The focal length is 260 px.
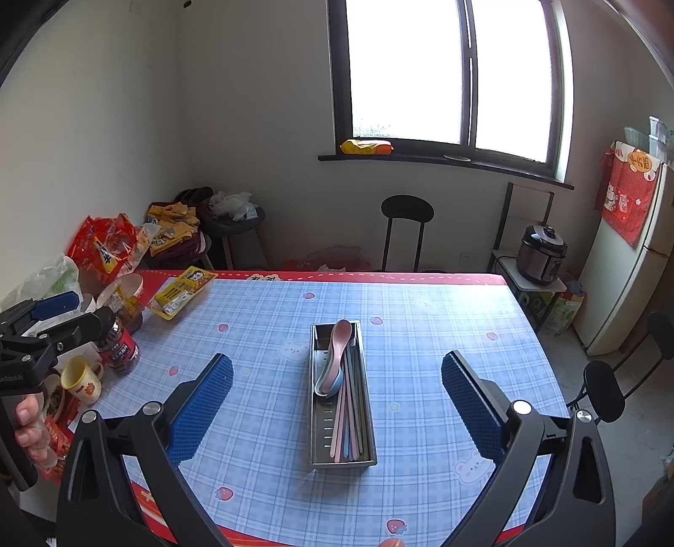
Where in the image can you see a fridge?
[632,269]

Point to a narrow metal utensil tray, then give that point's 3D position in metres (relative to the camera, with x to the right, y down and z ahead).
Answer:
[321, 420], at (-0.024, 0.232, 0.383)

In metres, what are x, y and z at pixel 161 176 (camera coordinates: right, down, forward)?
(-0.882, -0.524, 1.018)

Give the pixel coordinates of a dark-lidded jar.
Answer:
(115, 341)

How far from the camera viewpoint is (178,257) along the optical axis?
899 millimetres

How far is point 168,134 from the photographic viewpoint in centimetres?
99.5

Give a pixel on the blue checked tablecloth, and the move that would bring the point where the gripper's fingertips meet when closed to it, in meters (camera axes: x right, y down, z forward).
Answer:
[421,336], offset (0.180, 0.083, 0.389)

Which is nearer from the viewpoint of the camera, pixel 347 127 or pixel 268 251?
pixel 347 127

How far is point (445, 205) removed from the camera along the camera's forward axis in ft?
4.180

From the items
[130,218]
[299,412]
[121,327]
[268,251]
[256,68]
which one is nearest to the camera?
[299,412]

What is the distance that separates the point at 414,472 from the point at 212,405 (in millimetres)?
356

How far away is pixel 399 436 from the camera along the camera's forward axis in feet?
1.149

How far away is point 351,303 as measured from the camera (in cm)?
61.6

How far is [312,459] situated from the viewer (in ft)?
1.037

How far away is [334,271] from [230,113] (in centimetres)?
104.8

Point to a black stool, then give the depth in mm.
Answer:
(408,209), 1131 mm

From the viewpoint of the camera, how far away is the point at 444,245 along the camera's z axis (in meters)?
1.425

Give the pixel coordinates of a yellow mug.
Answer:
(82, 378)

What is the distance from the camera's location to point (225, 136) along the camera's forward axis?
1144 millimetres

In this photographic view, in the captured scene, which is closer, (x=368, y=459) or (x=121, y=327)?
(x=368, y=459)

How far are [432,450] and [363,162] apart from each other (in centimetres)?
122.1

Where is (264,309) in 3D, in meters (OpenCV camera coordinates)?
(-0.172, 0.072, 0.613)

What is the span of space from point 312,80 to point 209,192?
0.796 meters
